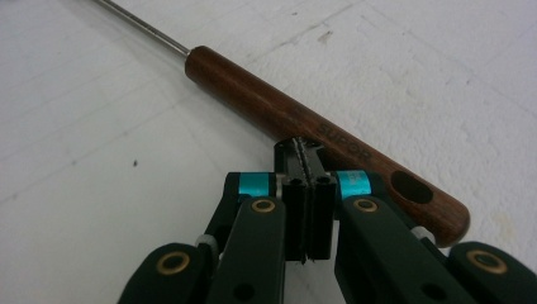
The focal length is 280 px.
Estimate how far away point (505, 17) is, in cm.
15.2
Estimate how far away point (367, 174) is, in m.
0.08
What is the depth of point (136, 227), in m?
0.10
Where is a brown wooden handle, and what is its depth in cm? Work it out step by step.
Position in the image: (266, 105)
Endpoints: (188, 54), (465, 234)
Size in pixels = √((465 − 188)² + (234 − 54)²) = 330 px
Real size ≈ 12.5 cm
Depth = focal length × real size ÷ size in pixels = 280 × 12.5 ÷ 330 = 10.6 cm
